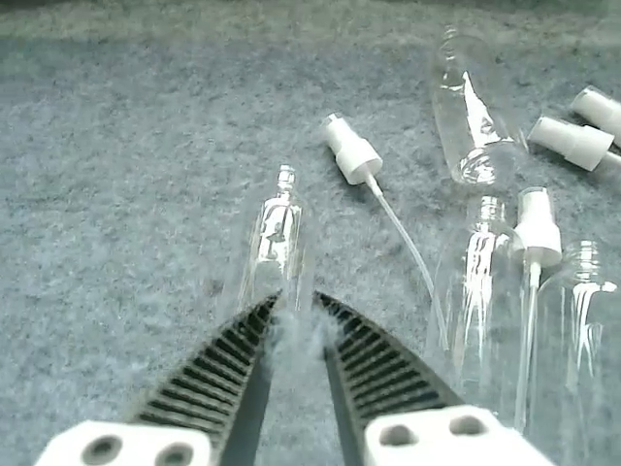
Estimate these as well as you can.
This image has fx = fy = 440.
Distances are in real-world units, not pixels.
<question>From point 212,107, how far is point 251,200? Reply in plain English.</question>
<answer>My estimate is 78 mm.</answer>
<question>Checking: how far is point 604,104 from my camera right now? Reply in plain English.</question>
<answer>266 mm, roughly.</answer>
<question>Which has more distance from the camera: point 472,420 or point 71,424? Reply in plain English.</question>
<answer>Probably point 71,424.</answer>
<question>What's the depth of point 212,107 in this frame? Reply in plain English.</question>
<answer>It's roughly 289 mm from the lens.</answer>
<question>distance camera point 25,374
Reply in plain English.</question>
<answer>I'd estimate 211 mm.</answer>
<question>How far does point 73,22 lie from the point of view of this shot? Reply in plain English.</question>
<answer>Point 73,22 sits about 331 mm away.</answer>
